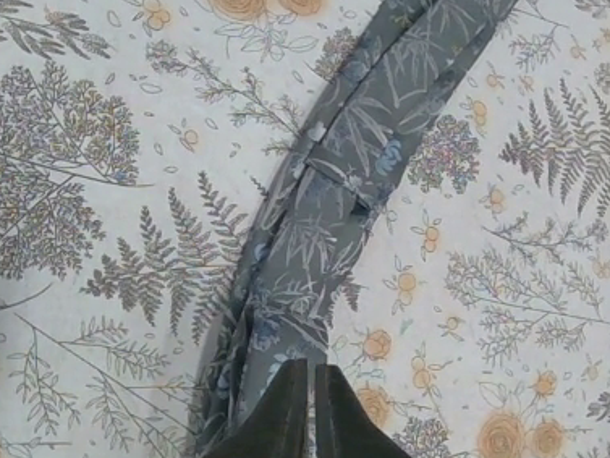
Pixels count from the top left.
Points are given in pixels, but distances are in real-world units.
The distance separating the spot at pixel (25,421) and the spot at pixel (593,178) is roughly 41 centimeters.
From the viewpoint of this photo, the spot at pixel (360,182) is 41 centimeters away.
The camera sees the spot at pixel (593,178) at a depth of 51 centimeters.
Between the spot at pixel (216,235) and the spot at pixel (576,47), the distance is 32 centimeters.
